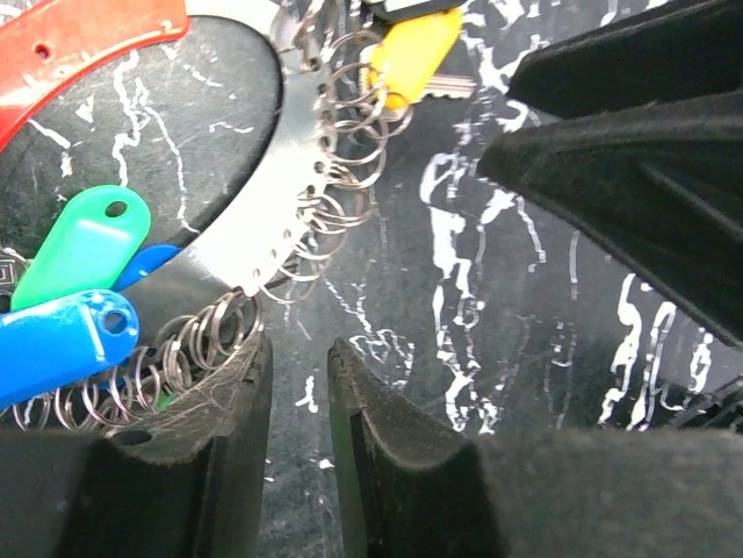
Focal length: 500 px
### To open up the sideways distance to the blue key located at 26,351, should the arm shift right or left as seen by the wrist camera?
Right.

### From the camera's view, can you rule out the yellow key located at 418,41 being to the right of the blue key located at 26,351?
No.

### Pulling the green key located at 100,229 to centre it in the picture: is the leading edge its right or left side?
Right.

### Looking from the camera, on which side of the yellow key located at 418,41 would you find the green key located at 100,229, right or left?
Left.

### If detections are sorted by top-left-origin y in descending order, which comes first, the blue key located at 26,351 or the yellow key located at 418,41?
The blue key.

